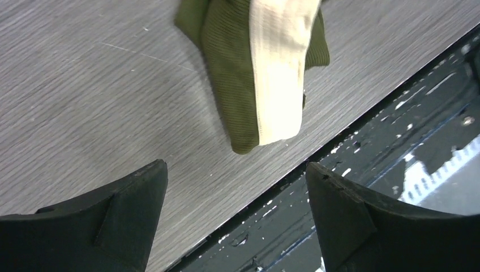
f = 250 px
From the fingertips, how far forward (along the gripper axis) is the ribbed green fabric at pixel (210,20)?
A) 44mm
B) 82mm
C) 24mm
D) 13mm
B)
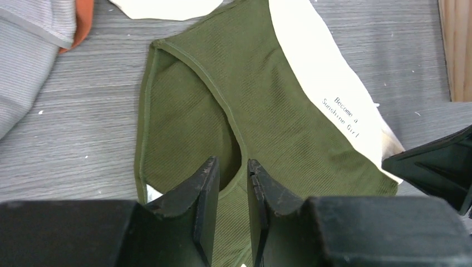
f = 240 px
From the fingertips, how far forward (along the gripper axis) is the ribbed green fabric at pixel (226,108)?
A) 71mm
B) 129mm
A)
